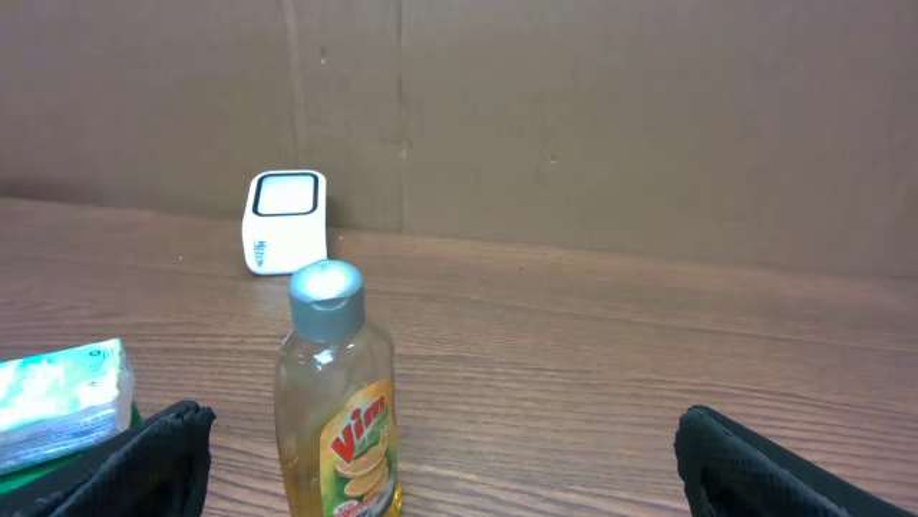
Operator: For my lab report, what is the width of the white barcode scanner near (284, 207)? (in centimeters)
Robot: About 8.8 centimeters across.
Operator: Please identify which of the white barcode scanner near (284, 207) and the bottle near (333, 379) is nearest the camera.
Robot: The bottle is closer to the camera.
